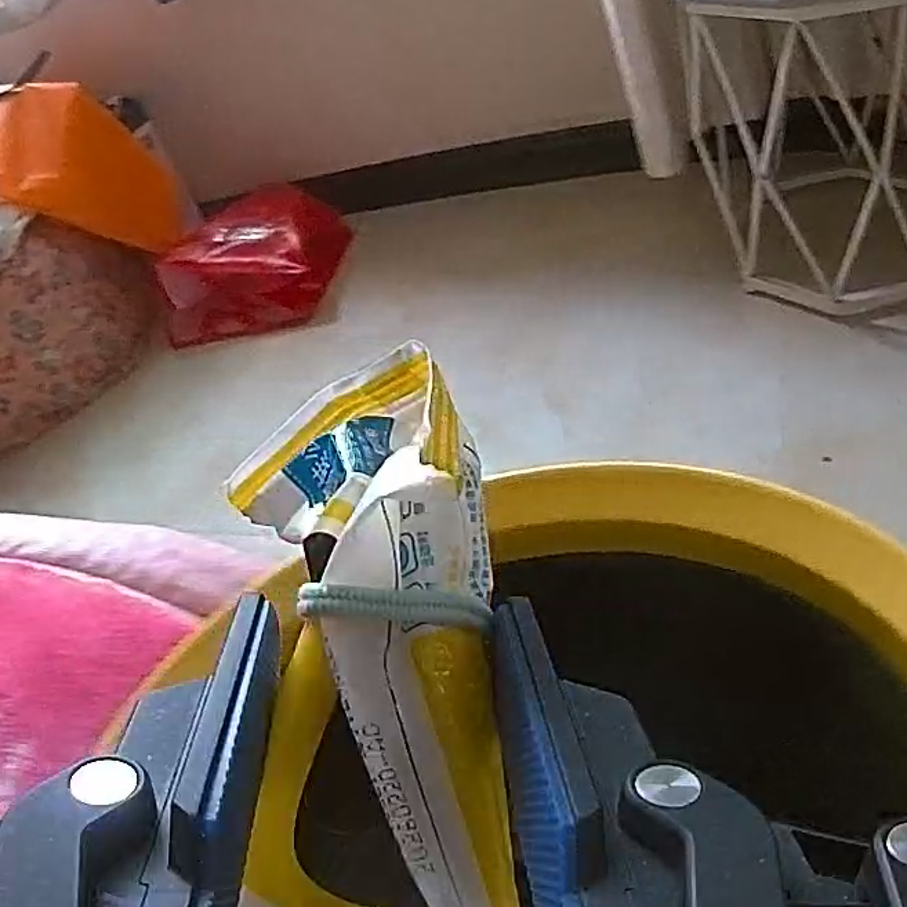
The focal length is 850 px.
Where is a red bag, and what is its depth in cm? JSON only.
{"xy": [256, 269], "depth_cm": 141.8}
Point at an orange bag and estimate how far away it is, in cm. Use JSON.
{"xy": [64, 158], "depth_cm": 136.0}
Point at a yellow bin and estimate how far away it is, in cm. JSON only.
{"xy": [678, 588], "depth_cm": 23.2}
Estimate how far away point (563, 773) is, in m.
0.08
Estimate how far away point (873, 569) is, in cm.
18.3
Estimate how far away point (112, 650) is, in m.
0.31
